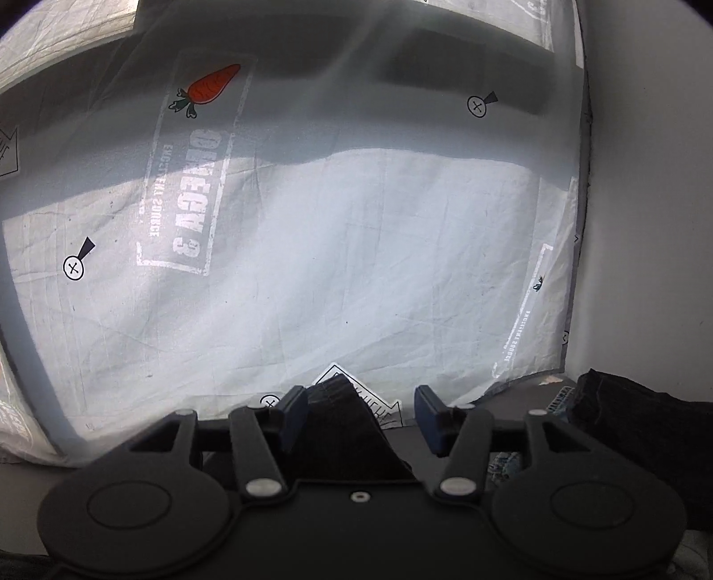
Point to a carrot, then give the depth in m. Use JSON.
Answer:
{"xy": [210, 87], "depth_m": 0.236}

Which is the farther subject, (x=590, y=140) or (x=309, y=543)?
(x=590, y=140)

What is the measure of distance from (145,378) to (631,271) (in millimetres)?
683

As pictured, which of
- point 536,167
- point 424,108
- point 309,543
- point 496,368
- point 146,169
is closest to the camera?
point 309,543

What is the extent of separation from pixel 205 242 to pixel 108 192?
0.397 ft

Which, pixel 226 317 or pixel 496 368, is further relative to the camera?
pixel 496 368

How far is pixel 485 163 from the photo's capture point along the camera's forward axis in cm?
35.8

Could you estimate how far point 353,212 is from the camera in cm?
34.1

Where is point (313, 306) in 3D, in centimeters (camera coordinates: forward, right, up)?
(38.5, -5.8, 0.7)

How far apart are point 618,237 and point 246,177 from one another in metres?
0.519

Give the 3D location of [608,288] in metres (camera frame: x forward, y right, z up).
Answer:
(0.434, 0.393, 0.037)

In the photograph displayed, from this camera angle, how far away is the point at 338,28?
24.6 centimetres

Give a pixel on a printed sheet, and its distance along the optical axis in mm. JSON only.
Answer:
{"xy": [357, 250], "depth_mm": 366}

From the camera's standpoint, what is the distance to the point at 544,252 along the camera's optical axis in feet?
1.429

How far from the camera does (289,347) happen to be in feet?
1.320

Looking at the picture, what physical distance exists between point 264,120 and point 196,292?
0.186 metres

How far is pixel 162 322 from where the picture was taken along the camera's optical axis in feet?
1.033

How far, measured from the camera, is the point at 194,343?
0.342 metres

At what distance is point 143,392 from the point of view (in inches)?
13.30
